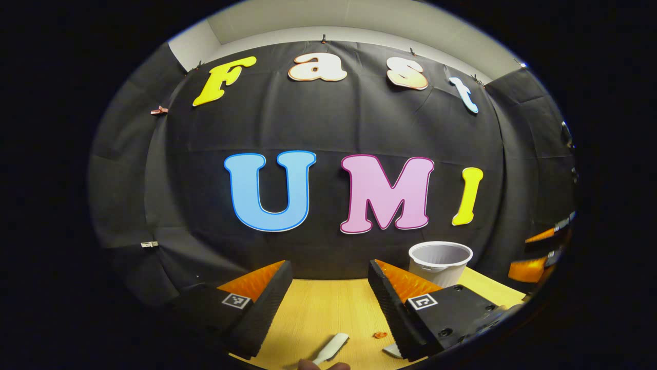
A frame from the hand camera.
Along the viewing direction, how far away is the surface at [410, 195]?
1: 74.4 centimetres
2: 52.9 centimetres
2
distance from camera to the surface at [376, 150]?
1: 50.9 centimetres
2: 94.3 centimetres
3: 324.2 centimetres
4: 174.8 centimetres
1
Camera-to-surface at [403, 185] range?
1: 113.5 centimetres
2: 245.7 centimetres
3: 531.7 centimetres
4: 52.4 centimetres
4
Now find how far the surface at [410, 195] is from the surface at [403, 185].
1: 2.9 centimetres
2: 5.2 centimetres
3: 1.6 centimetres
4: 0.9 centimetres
2
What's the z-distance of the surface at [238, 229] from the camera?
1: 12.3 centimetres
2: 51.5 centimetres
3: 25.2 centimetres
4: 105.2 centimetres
2
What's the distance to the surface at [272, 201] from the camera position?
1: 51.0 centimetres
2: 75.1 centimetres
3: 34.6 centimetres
1
